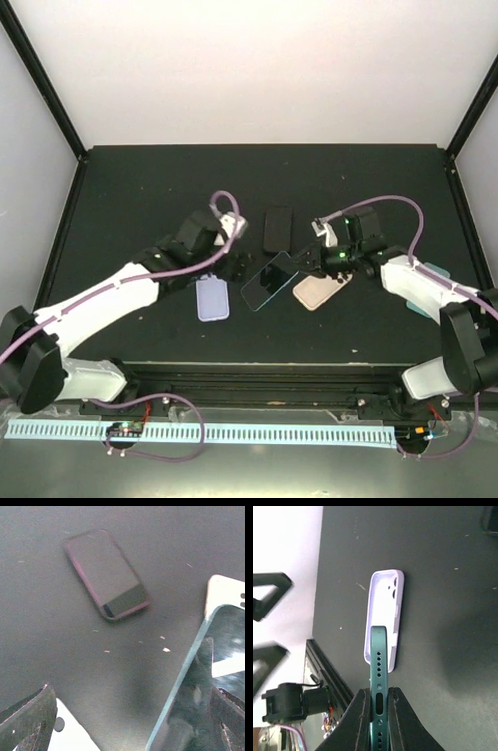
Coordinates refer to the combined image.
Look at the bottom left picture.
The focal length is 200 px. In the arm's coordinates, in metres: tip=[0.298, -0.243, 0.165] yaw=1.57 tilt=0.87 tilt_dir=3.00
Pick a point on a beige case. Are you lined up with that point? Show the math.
Beige case: pixel (229, 593)
Spot straight below the gripper: (111, 710)
Error right in the image: about 0.178 m
Error up in the image: about 0.173 m
Image right, in the arm's axes = (cos(yaw), sin(yaw)) = (cos(1.57), sin(1.57)) = (0.001, 1.000)
Image up, in the arm's axes = (-sin(yaw), cos(yaw)) = (-1.000, 0.001)
Move = error right * image right + error up * image up = 0.178 * (0.001, 1.000) + 0.173 * (-1.000, 0.001) = (-0.173, 0.178) m
Goal = tip + move = (0.298, -0.243) + (-0.173, 0.178) = (0.125, -0.065) m
Length of the move = sqrt((-0.173)^2 + 0.178^2) = 0.248 m
Lined up (within 0.02 m)? 0.248 >= 0.02, so no
